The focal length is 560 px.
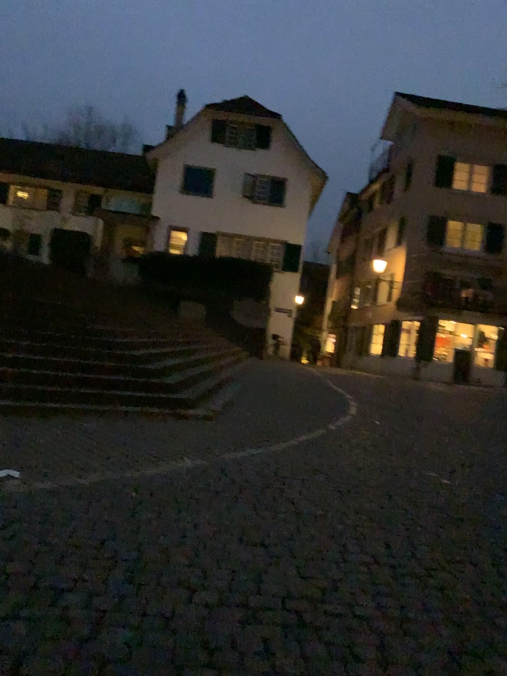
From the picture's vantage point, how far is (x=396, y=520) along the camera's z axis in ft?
13.6

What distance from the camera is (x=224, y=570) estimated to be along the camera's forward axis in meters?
2.97

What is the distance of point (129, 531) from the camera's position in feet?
11.1

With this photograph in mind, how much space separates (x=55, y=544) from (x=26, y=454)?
194 cm

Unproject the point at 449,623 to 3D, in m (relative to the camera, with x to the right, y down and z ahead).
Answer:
(0.93, 1.39, 2.67)

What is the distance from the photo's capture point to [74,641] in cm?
217

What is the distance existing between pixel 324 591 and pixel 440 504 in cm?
215

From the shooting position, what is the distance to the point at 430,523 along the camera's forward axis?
164 inches

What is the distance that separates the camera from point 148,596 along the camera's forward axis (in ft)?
8.52

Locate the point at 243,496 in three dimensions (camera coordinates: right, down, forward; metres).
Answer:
(-0.08, 1.29, 4.38)

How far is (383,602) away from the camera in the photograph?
2.81 metres

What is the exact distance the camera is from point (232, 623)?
244 centimetres

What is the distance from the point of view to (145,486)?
4.39m

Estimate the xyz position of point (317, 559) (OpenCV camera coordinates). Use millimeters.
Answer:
(374, 1332, 3260)
